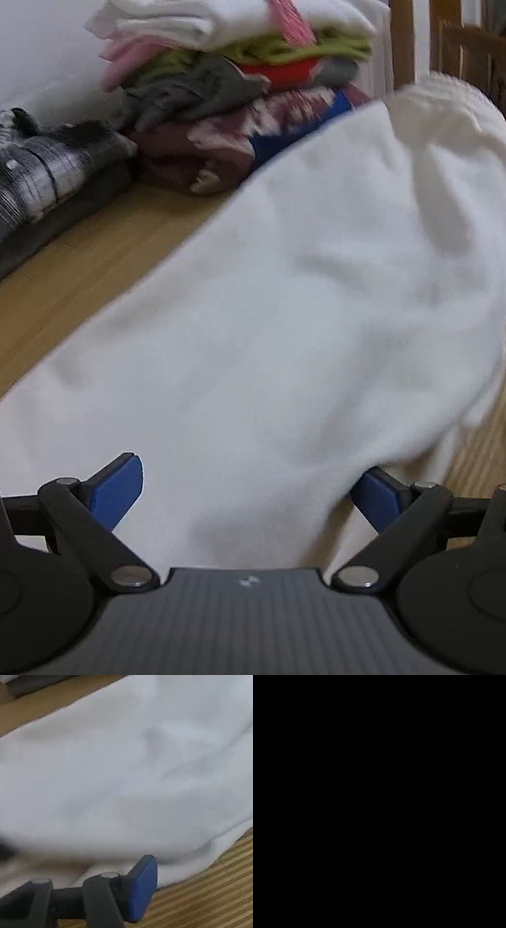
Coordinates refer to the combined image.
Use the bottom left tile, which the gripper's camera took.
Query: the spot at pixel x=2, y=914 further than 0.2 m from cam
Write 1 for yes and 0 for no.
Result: 0
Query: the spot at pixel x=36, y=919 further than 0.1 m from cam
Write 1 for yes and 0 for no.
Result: 0
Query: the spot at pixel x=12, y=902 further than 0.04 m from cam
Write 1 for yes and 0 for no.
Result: 1
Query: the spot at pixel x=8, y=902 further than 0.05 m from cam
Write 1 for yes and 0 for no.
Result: 1
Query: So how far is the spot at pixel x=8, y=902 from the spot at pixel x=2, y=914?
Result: I get 0.2 in.
